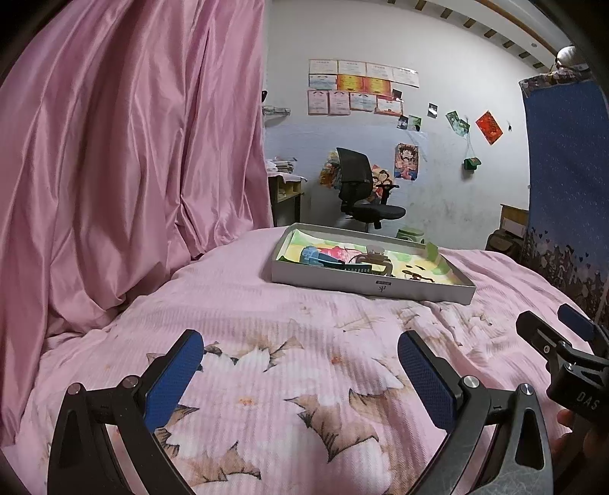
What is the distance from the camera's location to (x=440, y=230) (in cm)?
216.9

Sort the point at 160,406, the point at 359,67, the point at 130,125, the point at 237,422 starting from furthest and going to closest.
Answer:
the point at 359,67
the point at 130,125
the point at 237,422
the point at 160,406

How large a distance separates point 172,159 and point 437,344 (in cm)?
74.1

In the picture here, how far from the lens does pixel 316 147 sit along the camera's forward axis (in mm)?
2075

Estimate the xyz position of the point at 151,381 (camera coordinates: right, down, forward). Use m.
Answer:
(-0.052, 0.041, 0.062)

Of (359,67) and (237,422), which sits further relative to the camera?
(359,67)

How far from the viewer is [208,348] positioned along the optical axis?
0.169 metres

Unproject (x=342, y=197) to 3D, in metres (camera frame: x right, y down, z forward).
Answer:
(0.344, -0.561, 1.861)

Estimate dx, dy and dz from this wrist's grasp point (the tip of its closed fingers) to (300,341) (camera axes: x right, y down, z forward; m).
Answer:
(0.000, 0.026, 0.051)

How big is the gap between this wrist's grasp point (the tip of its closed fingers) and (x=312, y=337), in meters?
0.060

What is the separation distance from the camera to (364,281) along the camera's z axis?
0.326m

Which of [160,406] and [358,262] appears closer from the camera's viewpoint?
[160,406]

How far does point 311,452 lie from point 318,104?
248.7cm

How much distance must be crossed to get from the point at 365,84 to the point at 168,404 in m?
2.624

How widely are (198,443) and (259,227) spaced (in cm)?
107.5

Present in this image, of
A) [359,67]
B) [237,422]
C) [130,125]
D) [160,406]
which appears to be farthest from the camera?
[359,67]

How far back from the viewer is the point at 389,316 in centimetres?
28.3

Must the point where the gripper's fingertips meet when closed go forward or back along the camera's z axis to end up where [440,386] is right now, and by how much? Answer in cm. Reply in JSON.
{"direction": "back", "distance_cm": 6.7}

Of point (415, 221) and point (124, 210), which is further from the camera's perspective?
point (415, 221)

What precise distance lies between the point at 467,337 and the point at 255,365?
257mm

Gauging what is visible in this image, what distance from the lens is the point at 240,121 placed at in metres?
1.051

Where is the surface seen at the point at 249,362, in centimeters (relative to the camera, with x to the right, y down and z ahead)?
(-3.8, 7.3, 16.2)

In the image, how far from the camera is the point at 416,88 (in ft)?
5.528

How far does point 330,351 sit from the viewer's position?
0.567 feet

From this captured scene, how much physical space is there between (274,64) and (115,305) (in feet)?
8.601

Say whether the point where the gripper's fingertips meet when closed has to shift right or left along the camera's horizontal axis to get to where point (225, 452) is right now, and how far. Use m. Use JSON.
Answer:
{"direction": "left", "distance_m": 0.042}

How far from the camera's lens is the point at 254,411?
12.3 centimetres
